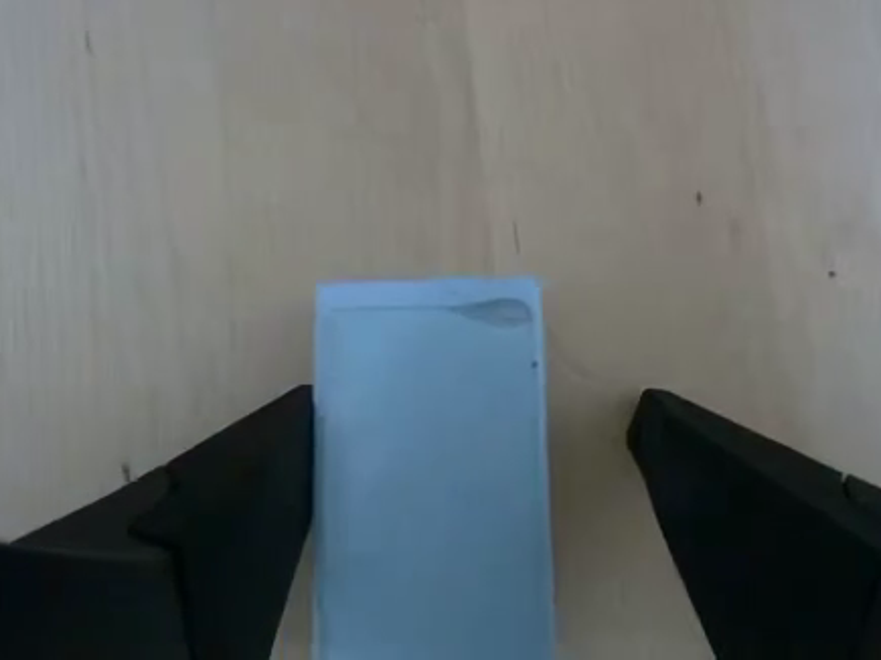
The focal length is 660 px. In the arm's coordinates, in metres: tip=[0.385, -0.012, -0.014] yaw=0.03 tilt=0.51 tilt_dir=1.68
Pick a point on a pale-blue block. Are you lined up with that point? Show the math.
Pale-blue block: pixel (430, 468)
Going straight down, the gripper lands at: (479, 416)
Error right in the image: about -0.007 m
Error up in the image: about -0.007 m
Image right, in the arm's axes = (cos(yaw), sin(yaw)) = (cos(0.03), sin(0.03)) = (1.000, 0.030)
Image up, in the arm's axes = (-sin(yaw), cos(yaw)) = (-0.030, 1.000)
Move = error right * image right + error up * image up = -0.007 * (1.000, 0.030) + (-0.007) * (-0.030, 1.000) = (-0.007, -0.007) m
Goal = tip + move = (0.385, -0.012) + (-0.007, -0.007) = (0.378, -0.019) m
Length of the move = sqrt((-0.007)^2 + (-0.007)^2) = 0.010 m
Lined up (within 0.02 m)? 0.010 < 0.02, so yes
